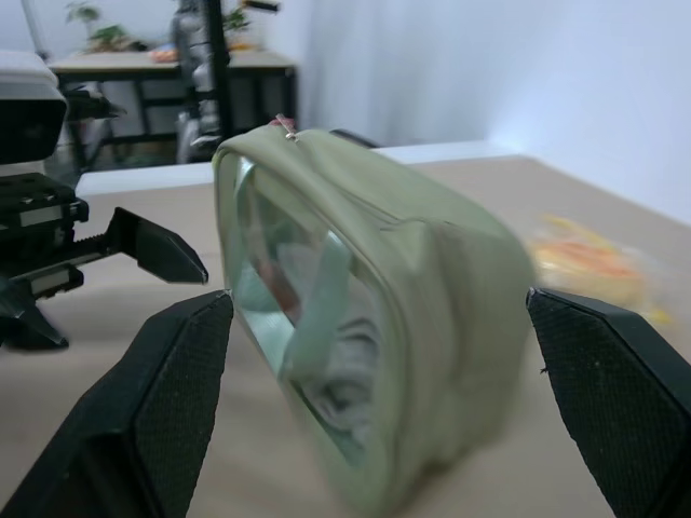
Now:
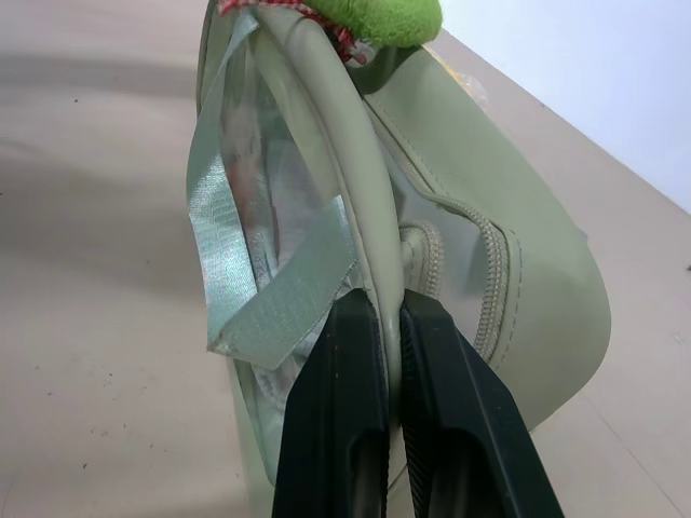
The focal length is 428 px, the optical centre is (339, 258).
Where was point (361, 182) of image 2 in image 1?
moved
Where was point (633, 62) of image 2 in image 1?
out of view
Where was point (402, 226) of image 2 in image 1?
moved
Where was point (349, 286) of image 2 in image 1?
moved
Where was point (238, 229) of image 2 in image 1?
moved
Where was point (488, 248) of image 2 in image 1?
moved
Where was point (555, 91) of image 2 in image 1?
out of view
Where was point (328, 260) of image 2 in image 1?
moved
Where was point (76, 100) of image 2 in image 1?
hidden
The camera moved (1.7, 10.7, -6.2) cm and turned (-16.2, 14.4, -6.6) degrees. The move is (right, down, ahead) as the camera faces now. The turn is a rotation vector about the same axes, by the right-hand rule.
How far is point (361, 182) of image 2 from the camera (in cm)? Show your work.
In image 1: it moved, so can't triangulate
Depth: about 9.7 cm
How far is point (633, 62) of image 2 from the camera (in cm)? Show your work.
In image 1: out of view, so can't triangulate
Depth: about 52.5 cm
